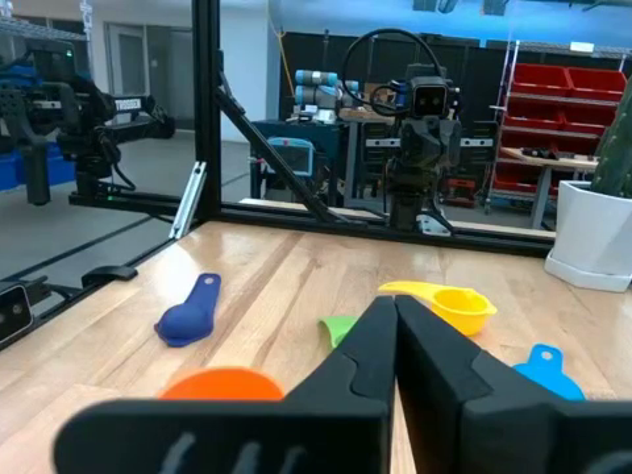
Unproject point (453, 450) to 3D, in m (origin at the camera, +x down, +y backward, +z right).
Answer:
(0.031, -0.060, 0.020)

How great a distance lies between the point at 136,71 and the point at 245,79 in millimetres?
1144

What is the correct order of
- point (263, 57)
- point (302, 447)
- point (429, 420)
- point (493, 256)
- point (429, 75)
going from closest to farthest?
1. point (302, 447)
2. point (429, 420)
3. point (429, 75)
4. point (493, 256)
5. point (263, 57)

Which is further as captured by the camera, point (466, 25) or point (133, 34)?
point (133, 34)

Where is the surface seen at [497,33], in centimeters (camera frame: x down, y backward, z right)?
(-192.9, -392.5, 172.0)

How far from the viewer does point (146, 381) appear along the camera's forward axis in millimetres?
373

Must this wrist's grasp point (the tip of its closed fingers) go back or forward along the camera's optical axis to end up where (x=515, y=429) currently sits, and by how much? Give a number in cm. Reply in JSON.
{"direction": "back", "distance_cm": 6.6}

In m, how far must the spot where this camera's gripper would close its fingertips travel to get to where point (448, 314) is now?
0.366

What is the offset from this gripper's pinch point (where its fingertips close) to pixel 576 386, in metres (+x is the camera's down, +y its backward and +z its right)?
(0.099, -0.214, 0.188)

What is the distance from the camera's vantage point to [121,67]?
460.6 centimetres

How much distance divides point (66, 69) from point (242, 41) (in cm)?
422.4

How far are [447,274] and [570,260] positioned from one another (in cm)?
18.6

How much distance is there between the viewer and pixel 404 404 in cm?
9.0

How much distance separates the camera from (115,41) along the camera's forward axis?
455.9 centimetres

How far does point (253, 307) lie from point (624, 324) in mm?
456

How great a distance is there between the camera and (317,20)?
4.198 meters

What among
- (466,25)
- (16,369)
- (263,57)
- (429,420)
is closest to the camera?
(429,420)

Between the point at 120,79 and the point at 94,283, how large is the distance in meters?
4.739

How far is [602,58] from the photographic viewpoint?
366.0cm

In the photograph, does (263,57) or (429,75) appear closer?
(429,75)

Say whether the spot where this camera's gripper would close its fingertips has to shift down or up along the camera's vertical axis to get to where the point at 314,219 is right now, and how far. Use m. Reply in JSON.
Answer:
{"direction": "up", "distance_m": 0.052}

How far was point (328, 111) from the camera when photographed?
2319mm

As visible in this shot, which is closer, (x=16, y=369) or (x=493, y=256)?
(x=16, y=369)

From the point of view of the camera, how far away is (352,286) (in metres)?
0.571

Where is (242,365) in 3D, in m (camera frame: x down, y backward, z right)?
(0.118, -0.398, -0.066)

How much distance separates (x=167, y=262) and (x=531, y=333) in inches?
18.99

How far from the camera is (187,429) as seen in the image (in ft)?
0.120
